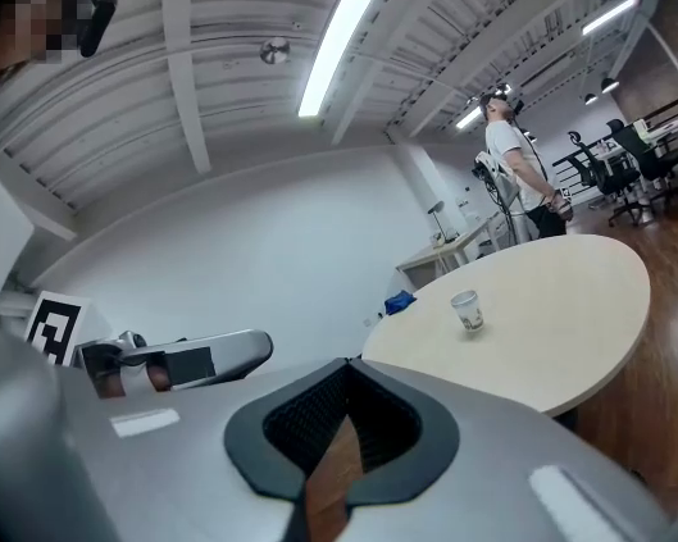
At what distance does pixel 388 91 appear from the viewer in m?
1.959

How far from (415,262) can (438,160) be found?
2721 millimetres

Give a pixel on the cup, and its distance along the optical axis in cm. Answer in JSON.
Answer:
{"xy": [464, 310], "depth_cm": 40.5}

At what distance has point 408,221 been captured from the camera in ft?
8.673

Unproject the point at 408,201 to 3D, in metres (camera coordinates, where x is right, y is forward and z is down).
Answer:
(1.052, 2.729, -1.066)

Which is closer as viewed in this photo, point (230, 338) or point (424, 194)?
point (230, 338)

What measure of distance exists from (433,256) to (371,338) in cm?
144.0

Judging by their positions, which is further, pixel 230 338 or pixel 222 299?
pixel 222 299

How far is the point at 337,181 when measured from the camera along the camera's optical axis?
7.714ft

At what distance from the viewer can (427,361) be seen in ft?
1.399

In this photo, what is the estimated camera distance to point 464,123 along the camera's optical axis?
2.351 meters

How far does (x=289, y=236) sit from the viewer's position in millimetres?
2021

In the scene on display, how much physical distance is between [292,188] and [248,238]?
778 millimetres

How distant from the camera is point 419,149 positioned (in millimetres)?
2803

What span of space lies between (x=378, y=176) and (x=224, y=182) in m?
2.039

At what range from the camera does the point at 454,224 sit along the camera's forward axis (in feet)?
8.789

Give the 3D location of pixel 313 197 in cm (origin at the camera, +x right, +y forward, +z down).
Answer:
(-31.1, 219.3, -86.5)

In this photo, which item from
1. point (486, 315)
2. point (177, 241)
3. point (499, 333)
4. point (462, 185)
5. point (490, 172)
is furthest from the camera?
point (462, 185)
